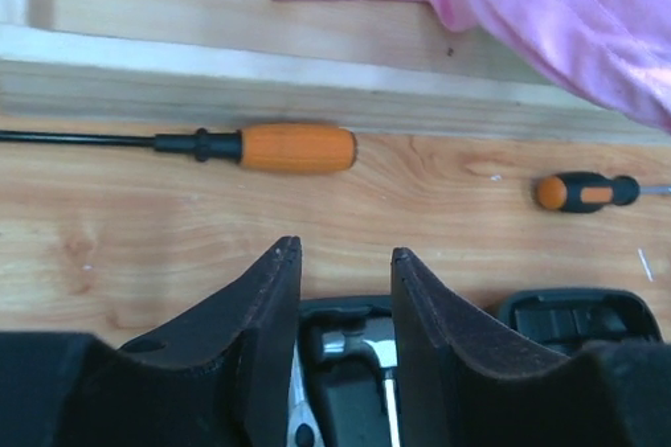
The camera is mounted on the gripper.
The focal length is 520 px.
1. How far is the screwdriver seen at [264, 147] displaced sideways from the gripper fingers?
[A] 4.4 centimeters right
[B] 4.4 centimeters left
[B]
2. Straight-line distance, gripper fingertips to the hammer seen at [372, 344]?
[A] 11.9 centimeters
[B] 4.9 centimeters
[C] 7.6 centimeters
[A]
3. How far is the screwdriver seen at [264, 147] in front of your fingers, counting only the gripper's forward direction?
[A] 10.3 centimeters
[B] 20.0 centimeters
[A]
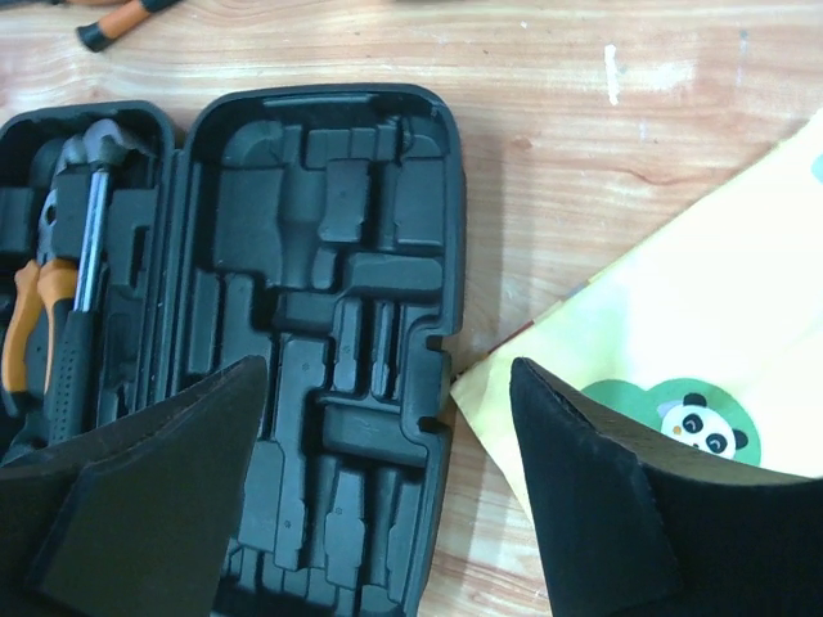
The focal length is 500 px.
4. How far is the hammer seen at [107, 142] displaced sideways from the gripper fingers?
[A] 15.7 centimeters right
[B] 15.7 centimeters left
[B]
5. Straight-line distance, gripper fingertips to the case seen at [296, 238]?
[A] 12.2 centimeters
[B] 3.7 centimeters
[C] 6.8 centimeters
[A]
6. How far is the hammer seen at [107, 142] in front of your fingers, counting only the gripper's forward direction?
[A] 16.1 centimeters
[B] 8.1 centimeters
[A]
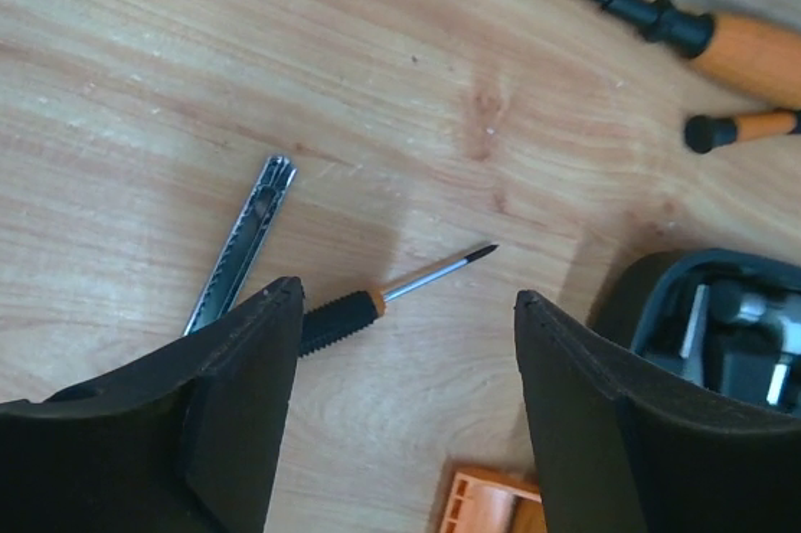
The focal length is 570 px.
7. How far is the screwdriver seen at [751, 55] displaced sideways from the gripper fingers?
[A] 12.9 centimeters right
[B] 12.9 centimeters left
[A]
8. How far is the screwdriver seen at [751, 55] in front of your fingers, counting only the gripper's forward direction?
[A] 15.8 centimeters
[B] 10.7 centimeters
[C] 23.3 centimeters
[B]
